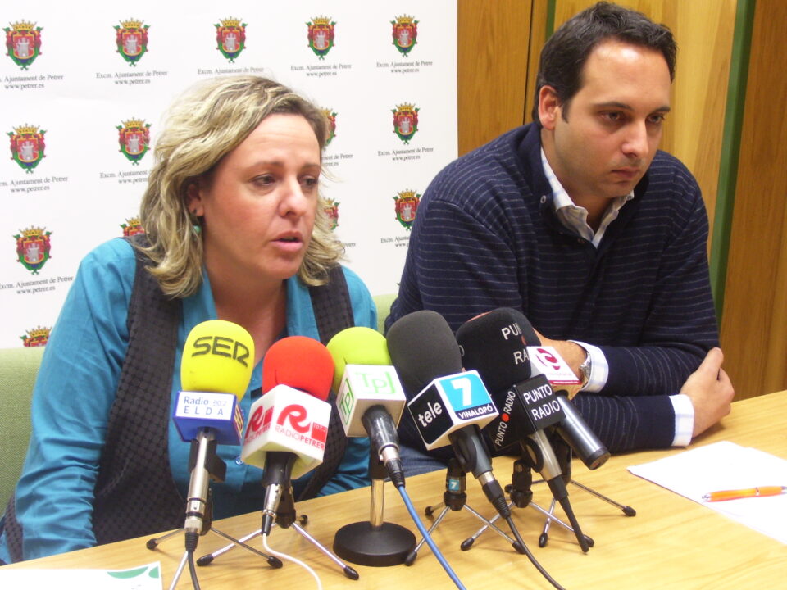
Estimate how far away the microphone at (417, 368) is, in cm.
173.7
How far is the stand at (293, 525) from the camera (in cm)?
173.4
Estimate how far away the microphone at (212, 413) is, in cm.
166.3
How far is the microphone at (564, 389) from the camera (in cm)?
185.0
